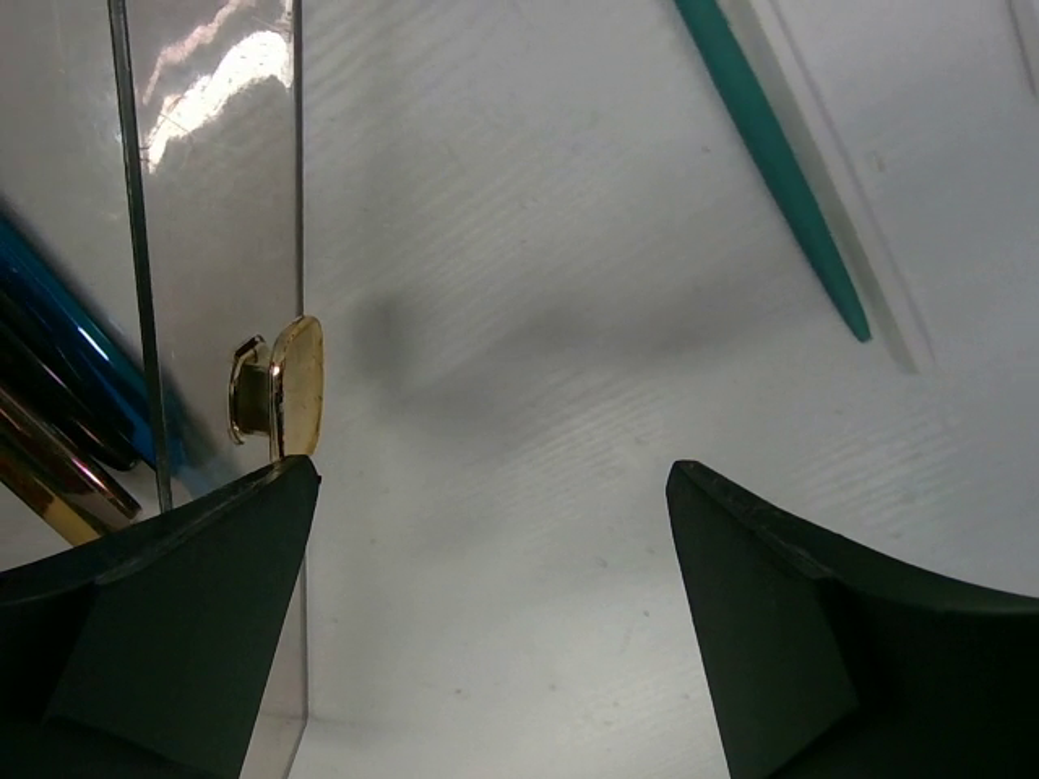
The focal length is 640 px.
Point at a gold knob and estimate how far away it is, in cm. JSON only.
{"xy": [276, 396], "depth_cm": 14.8}
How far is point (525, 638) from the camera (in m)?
0.223
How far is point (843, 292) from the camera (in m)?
0.167
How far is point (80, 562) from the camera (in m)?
0.083
